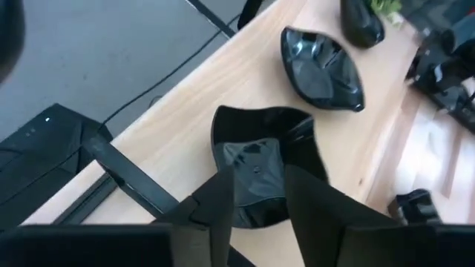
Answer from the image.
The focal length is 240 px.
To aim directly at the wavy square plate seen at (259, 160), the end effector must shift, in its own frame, down.
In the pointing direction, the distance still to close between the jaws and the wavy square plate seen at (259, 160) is 80 mm.
